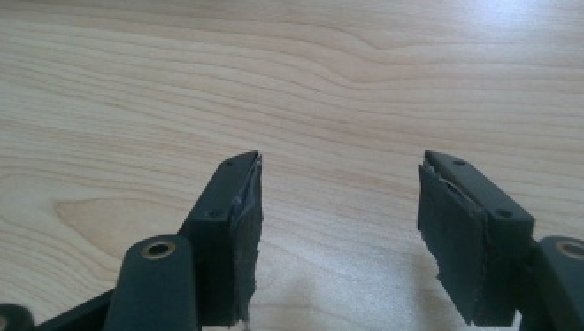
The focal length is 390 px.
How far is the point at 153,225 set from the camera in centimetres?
14.9

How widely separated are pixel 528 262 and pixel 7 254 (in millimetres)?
177

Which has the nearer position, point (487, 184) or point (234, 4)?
point (487, 184)

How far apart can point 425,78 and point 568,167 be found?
0.07 meters

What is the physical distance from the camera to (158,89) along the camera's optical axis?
0.646 feet

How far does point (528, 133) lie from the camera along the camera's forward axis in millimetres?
141

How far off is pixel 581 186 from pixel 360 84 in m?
0.09

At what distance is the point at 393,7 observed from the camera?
0.657ft

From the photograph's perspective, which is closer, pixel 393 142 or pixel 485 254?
pixel 485 254

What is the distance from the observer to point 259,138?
165 mm

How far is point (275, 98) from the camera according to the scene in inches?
6.97

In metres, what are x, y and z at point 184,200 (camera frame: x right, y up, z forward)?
(-0.042, -0.014, 0.153)

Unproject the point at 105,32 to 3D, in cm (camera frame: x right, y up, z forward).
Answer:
(-11.5, 8.2, 24.0)

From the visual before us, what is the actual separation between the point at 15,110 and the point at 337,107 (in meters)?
0.17

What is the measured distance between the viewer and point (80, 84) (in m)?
0.21

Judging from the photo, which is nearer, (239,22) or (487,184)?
(487,184)

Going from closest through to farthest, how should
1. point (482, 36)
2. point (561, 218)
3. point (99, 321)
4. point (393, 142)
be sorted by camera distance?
point (99, 321) → point (561, 218) → point (393, 142) → point (482, 36)

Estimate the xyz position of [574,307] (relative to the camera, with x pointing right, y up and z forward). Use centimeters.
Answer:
(3.9, -1.9, 5.1)

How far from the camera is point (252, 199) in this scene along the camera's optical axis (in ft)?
0.29

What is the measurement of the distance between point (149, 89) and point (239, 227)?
0.15m

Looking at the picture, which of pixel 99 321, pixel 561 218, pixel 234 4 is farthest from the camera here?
pixel 234 4

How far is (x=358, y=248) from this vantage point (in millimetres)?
128

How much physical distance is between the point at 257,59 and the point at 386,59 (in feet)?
0.21
